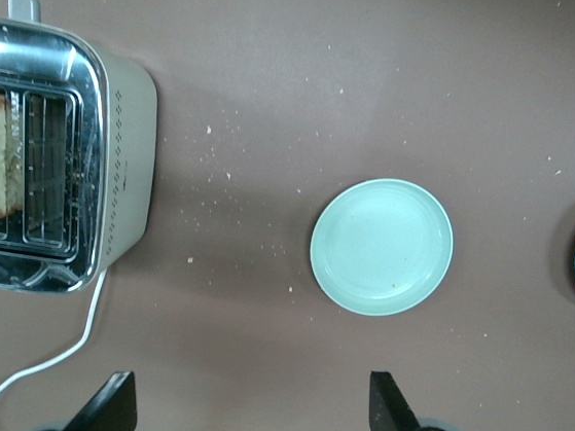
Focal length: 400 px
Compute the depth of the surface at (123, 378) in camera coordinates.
0.138m
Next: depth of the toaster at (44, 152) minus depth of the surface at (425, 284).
-0.203m
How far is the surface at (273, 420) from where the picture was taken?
0.638m
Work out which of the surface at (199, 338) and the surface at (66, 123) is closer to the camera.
The surface at (66, 123)
